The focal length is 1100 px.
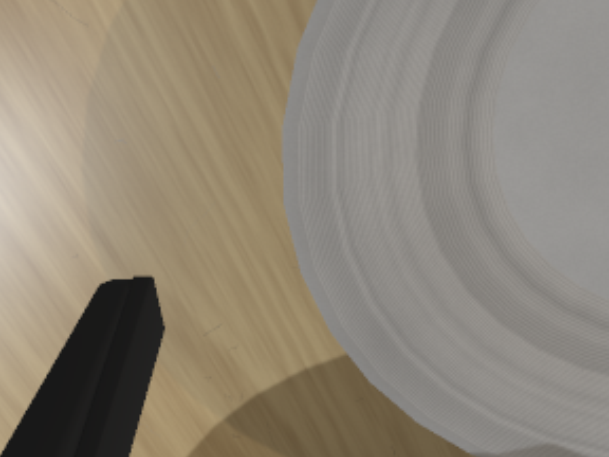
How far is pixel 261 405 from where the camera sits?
0.30 meters

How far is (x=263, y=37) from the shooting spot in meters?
0.23

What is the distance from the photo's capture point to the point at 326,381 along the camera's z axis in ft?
0.97

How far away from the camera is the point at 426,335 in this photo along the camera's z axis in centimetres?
26.1

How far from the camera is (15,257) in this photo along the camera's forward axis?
0.27 meters

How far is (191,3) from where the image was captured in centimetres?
22.8

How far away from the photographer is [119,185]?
25.8 centimetres
